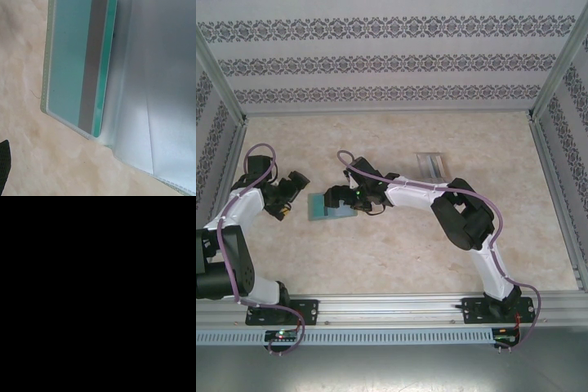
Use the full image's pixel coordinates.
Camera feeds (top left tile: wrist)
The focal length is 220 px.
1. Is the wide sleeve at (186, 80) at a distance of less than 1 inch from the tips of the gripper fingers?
Nope
